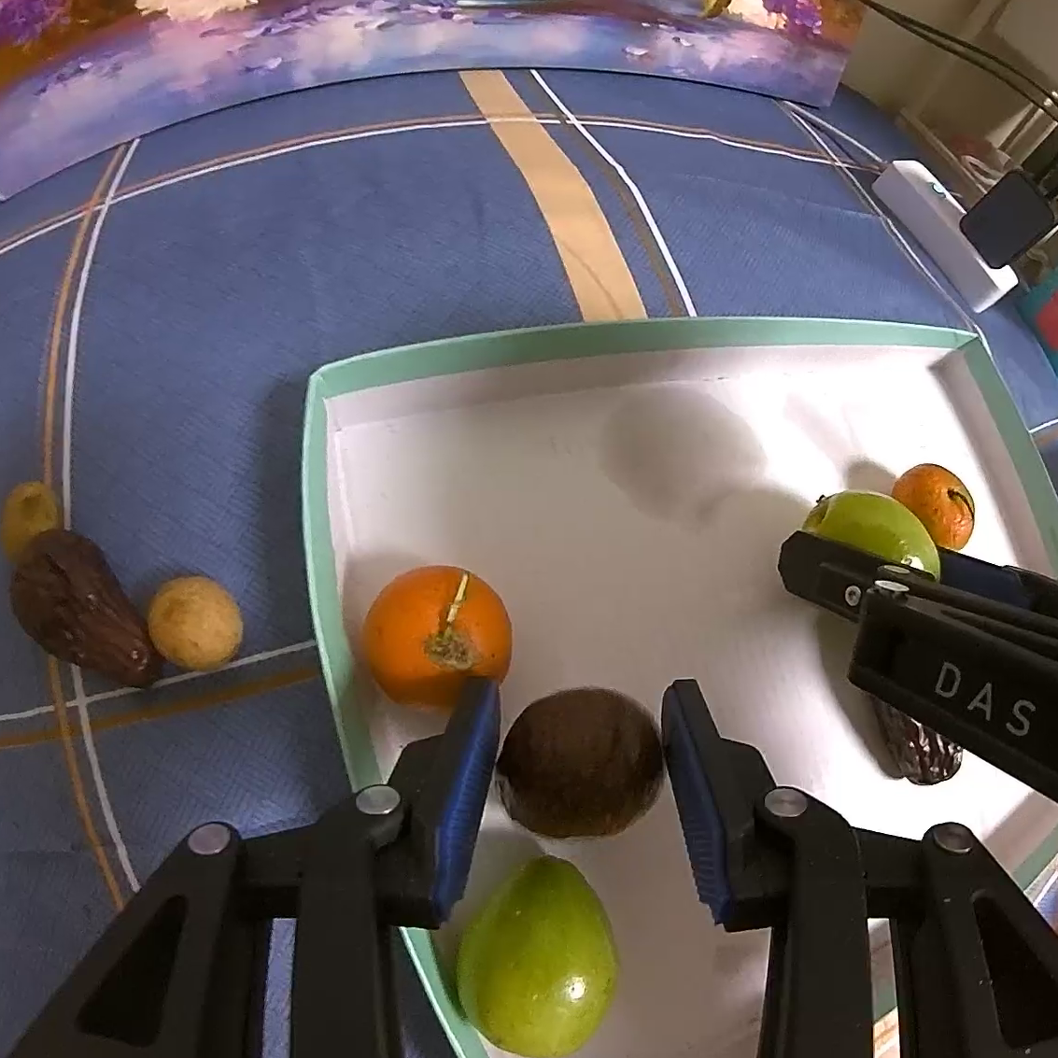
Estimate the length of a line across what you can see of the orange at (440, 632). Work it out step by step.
Actual size ~ 3.4 cm
Edges: (371, 672), (500, 599)
Size in the image = sqrt((500 - 371)**2 + (672 - 599)**2) = 148 px
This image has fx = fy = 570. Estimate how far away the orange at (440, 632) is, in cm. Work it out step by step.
Depth = focal length * actual size / size in the image = 570 * 3.4 / 148 = 13.1 cm
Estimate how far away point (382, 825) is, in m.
0.07
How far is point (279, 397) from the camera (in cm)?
15.9
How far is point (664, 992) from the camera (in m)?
0.13
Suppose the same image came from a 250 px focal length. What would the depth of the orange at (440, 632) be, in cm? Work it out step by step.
Depth = focal length * actual size / size in the image = 250 * 3.4 / 148 = 5.7 cm
